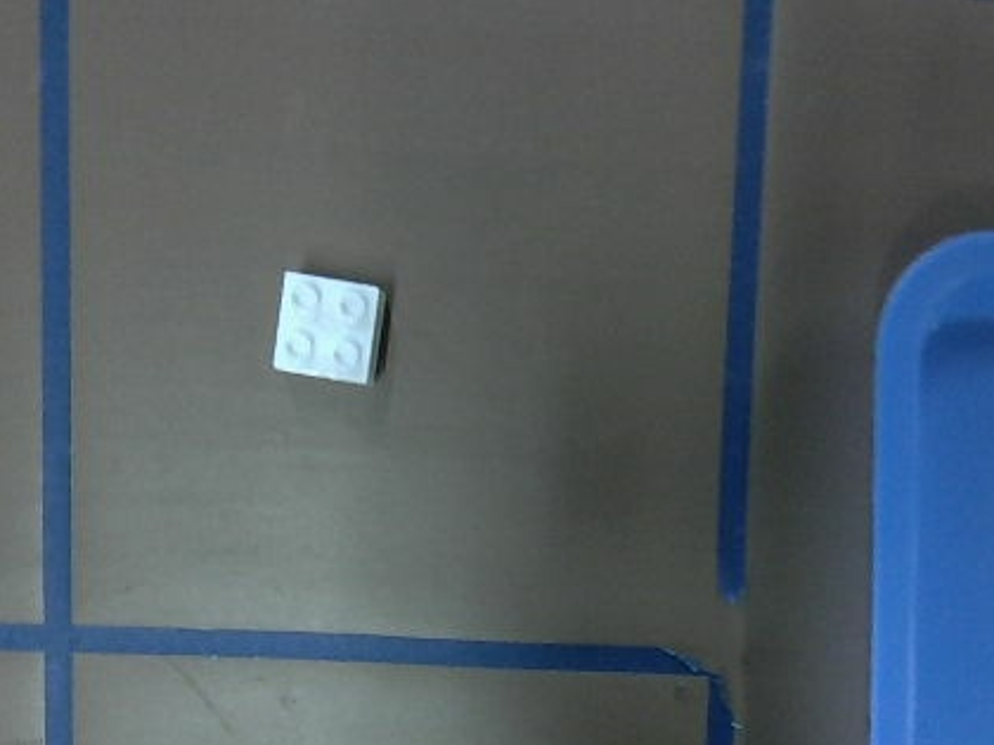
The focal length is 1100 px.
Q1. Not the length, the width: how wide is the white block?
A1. 1.4 inches

